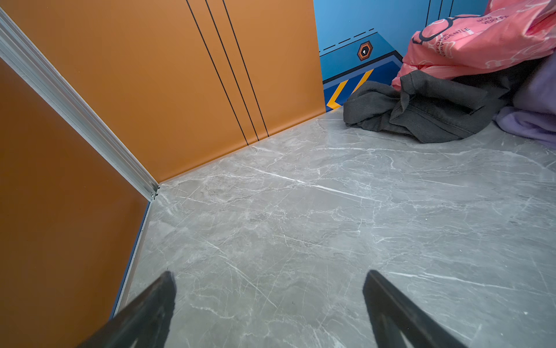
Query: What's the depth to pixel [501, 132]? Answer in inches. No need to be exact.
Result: 14 inches
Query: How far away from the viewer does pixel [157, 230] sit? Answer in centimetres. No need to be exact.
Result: 46 centimetres
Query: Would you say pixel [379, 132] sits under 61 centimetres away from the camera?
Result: yep
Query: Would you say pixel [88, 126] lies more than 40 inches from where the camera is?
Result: nope
